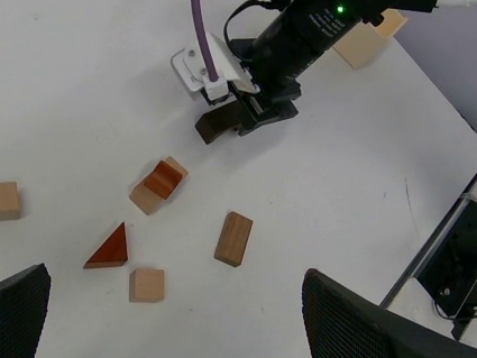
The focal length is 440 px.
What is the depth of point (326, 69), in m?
0.674
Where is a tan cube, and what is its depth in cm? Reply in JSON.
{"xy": [145, 281], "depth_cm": 44.5}
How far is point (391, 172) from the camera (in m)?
0.656
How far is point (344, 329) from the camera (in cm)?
10.6
